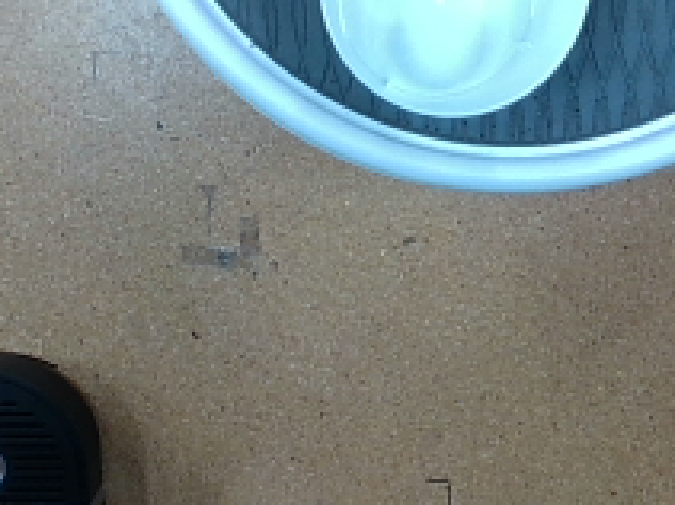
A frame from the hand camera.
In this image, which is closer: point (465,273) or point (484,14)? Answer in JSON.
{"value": "point (484,14)"}
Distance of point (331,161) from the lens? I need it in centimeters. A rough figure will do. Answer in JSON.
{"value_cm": 53}
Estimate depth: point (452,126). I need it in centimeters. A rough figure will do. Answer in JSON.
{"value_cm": 35}
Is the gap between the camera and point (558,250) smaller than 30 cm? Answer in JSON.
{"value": false}
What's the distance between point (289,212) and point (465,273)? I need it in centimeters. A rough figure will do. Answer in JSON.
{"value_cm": 10}
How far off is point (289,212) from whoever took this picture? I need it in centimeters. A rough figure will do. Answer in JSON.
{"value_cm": 54}
